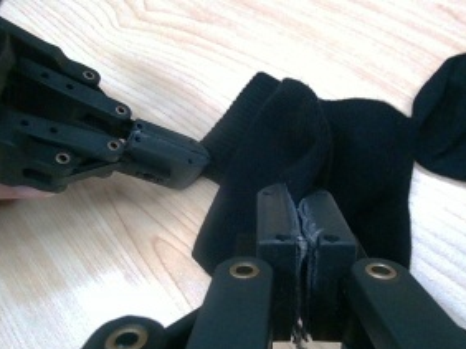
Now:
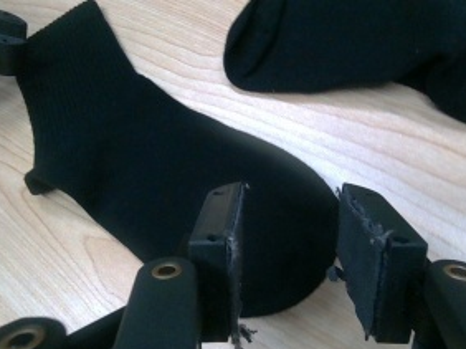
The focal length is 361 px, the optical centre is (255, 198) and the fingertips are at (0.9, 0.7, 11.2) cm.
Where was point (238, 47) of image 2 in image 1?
[431, 121]
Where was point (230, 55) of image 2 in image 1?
[418, 127]
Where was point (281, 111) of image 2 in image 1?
out of view
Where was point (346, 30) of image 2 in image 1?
out of view
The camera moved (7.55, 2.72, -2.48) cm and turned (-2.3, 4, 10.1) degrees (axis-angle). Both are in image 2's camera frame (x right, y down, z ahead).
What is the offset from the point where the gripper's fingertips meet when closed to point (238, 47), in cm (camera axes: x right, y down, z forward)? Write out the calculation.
Match in image 1: (431, 121)
Lens distortion: small
Corrected for the turn = (431, 121) rotated by (2.3, -4, -10.1) degrees = (386, 81)
Parallax in x = 386 − 238 = 148 px
Pixels from centre = 386 − 255 = 131 px
Depth = (focal length × move right − pixels from centre × move ahead) / parallax = (361 × 7.55 − 131 × (-2.48)) / 148 = (2725.55 − (-324.88)) / 148 = 3050.43 / 148 = 20.6 cm
Right of the camera = (x − centre x) × depth / focal length = (238 − 255) × 20.6 / 361 = -1.0 cm
Down from the camera = (y − centre y) × depth / focal length = (47 − 198) × 20.6 / 361 = -8.6 cm
From the fingertips = (right, down, depth) − fingertips = (-1.0, -8.6, 20.6) − (0.9, 0.7, 11.2) = (-1.9, -9.3, 9.4) cm
Between the fingers? no
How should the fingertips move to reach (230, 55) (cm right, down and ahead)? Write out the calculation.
Match in image 1: (418, 127)
Lens distortion: small
Corrected for the turn = (418, 127) rotated by (2.3, -4, -10.1) degrees = (374, 89)
Parallax in x = 374 − 230 = 144 px
Pixels from centre = 374 − 255 = 119 px
Depth = (focal length × move right − pixels from centre × move ahead) / parallax = (361 × 7.55 − 119 × (-2.48)) / 144 = (2725.55 − (-295.12)) / 144 = 3020.67 / 144 = 21.0 cm
Right of the camera = (x − centre x) × depth / focal length = (230 − 255) × 21.0 / 361 = -1.5 cm
Down from the camera = (y − centre y) × depth / focal length = (55 − 198) × 21.0 / 361 = -8.3 cm
From the fingertips = (right, down, depth) − fingertips = (-1.5, -8.3, 21.0) − (0.9, 0.7, 11.2) = (-2.4, -9.0, 9.8) cm
Between the fingers? no
